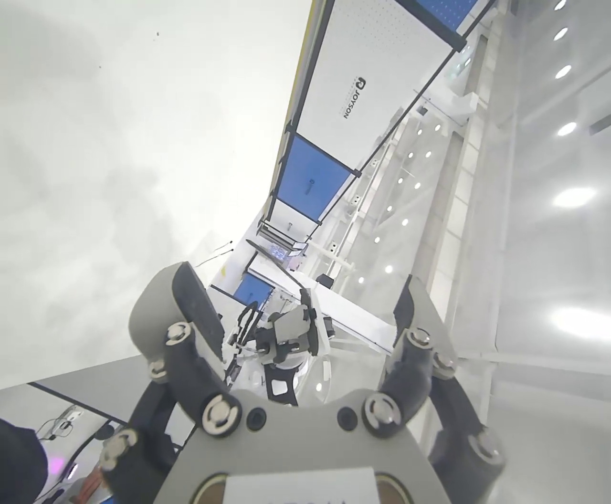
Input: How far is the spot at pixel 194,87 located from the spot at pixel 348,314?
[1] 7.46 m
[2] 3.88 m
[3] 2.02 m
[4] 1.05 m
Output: 2
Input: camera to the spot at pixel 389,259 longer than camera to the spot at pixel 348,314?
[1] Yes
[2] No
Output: 1
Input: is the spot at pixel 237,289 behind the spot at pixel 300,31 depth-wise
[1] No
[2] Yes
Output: 2
